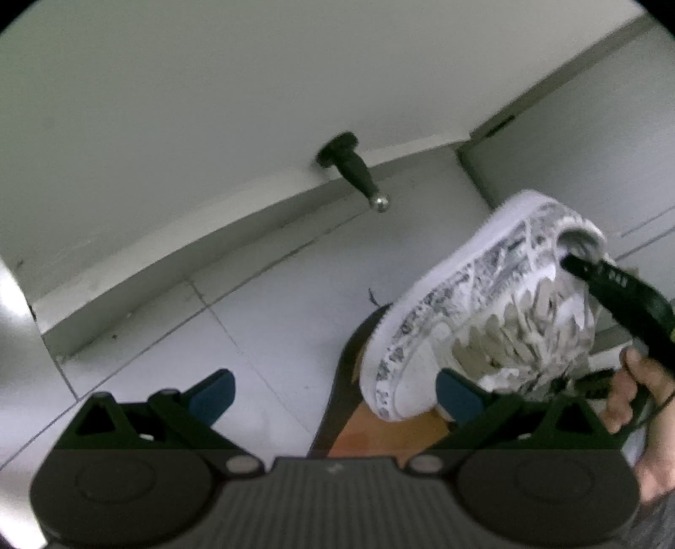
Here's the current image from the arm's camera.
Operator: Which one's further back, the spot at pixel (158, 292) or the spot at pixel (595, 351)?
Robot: the spot at pixel (595, 351)
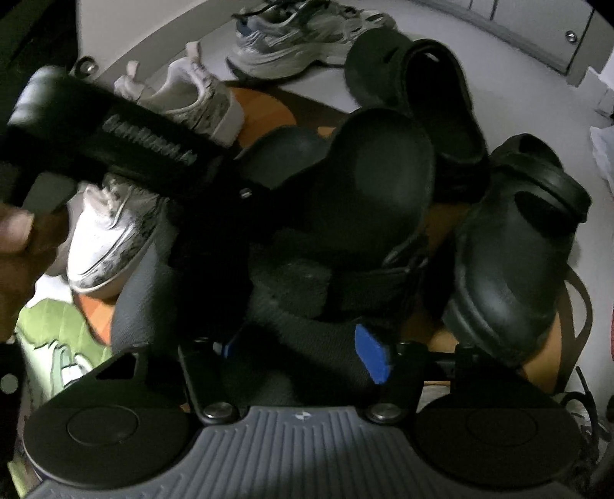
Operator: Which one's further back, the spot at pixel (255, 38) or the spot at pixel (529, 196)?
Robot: the spot at pixel (255, 38)
